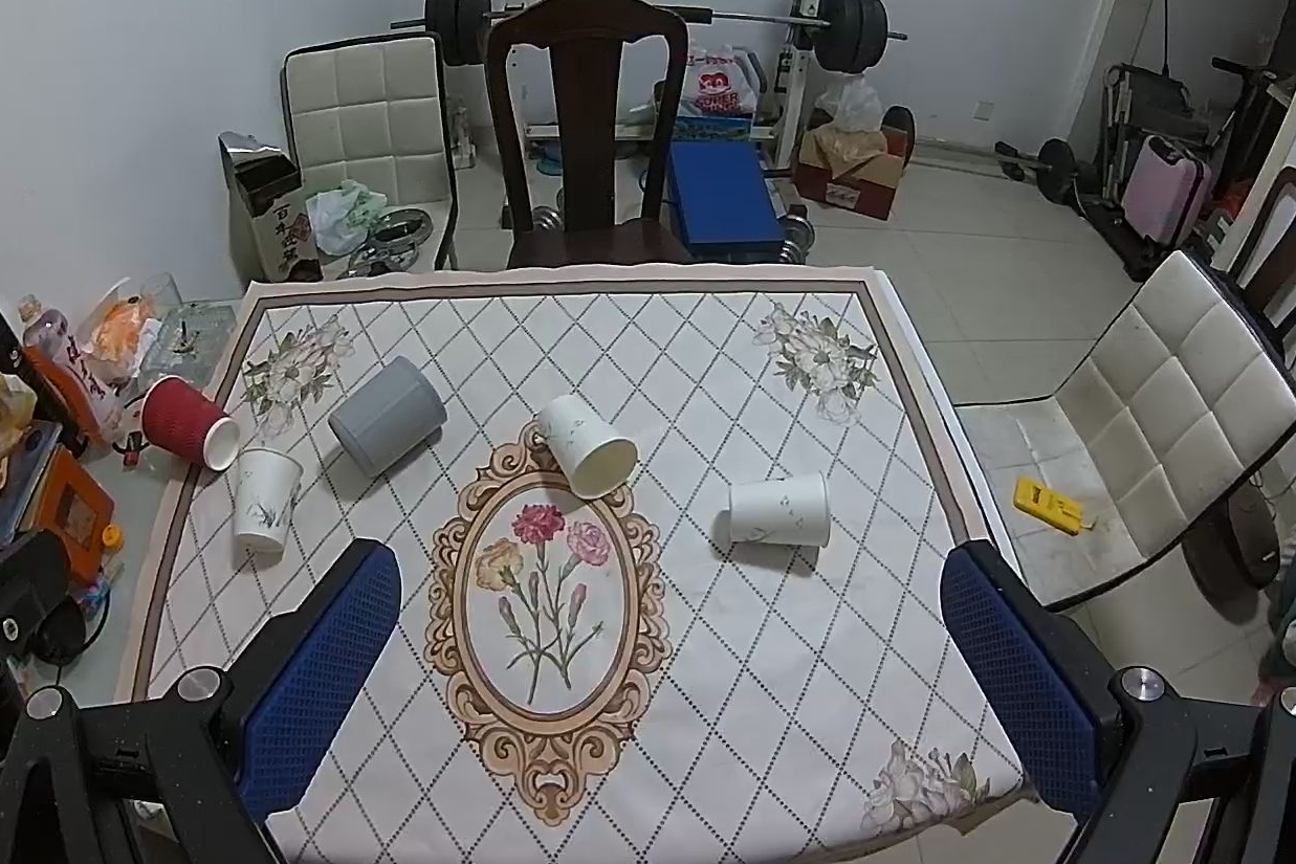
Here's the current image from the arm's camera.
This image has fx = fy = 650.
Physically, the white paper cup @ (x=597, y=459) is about 10.2 cm in length.
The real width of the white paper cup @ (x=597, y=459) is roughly 6.0 cm.
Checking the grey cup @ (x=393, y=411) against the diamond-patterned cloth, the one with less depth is the diamond-patterned cloth.
